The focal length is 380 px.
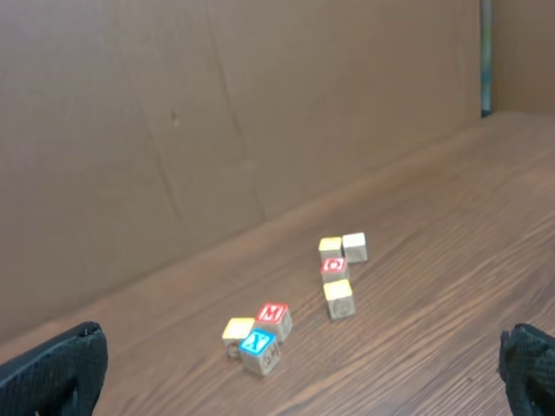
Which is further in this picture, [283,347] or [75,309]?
[75,309]

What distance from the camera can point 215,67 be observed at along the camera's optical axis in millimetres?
636

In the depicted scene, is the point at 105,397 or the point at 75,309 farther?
the point at 75,309

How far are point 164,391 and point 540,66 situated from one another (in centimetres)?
103.9

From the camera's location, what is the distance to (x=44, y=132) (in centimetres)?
55.4

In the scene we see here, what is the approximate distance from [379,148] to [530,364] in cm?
80.4

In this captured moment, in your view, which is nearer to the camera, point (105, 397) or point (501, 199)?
point (105, 397)

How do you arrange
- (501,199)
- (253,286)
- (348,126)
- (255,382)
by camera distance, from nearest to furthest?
(255,382)
(253,286)
(501,199)
(348,126)

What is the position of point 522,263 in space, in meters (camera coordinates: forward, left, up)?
(0.449, -0.302, -0.069)

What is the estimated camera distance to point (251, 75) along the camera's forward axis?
0.67m

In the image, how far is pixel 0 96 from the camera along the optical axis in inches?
20.59

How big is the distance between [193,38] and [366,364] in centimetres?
53.2

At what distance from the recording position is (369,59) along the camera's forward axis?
769 millimetres

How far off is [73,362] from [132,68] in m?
0.59

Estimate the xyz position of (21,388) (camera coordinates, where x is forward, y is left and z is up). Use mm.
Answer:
(65, 42, -30)

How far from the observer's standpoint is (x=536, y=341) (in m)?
0.07

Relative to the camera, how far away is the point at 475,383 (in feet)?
1.07

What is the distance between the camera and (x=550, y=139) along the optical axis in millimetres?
760

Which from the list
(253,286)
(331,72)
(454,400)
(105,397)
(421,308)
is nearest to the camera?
(105,397)

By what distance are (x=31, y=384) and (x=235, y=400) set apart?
352 millimetres

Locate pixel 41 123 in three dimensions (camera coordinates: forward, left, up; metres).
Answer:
(0.550, 0.328, 0.117)

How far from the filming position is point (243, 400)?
377 millimetres

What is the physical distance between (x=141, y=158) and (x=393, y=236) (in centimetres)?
41.4
